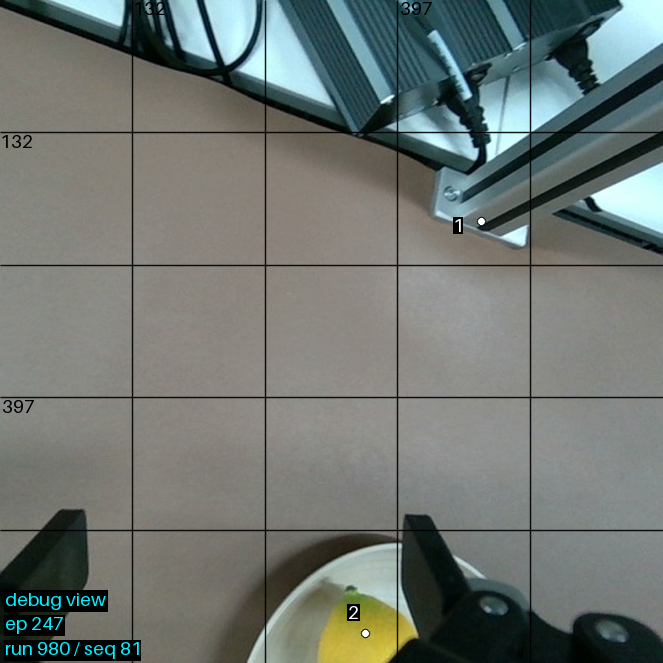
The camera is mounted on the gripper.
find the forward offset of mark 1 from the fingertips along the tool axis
23.9 centimeters

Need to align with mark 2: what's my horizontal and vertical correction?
right by 5.6 centimeters, down by 10.7 centimeters

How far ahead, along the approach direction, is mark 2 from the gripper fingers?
11.3 centimeters

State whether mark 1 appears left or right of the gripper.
right

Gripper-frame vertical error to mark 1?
up by 12.7 centimeters

